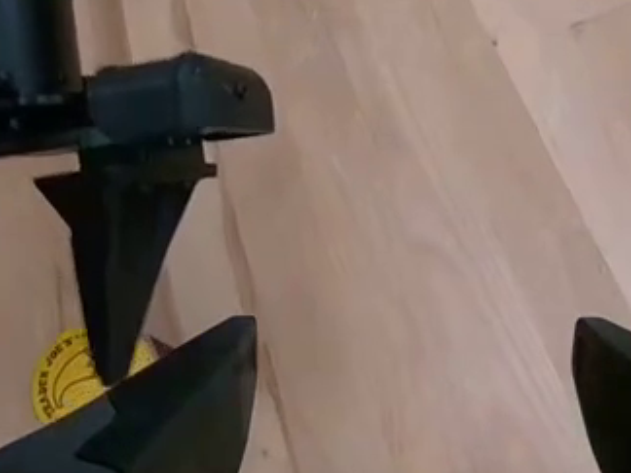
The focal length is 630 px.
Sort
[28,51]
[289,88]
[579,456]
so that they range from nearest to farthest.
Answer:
[28,51], [579,456], [289,88]

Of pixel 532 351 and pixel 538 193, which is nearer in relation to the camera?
pixel 532 351

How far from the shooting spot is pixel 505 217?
346 mm

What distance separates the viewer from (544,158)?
0.35 meters

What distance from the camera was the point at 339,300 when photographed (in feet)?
1.15

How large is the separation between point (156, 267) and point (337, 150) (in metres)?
0.19

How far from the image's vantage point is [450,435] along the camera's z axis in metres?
0.31

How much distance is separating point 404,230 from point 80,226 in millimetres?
204

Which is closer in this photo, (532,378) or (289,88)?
(532,378)

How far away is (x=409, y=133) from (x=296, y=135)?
72 millimetres

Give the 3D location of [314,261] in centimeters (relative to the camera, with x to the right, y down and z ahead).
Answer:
(0.0, 1.4, 36.3)

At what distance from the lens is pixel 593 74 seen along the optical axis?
368mm

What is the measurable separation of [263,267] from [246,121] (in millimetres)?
184

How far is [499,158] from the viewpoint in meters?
0.36

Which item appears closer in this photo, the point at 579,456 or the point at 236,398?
the point at 236,398

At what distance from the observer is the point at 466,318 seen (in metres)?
0.33

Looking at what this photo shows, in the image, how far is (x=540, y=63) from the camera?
0.38 metres

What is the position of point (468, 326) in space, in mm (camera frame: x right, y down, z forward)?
(81, 47, 328)

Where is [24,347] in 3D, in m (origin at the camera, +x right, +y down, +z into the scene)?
(-0.173, 0.066, 0.386)

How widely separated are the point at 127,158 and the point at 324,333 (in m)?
0.19

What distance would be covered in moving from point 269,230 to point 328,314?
0.212 feet

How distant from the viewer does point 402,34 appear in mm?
413

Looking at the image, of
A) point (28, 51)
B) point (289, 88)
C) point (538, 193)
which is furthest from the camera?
point (289, 88)
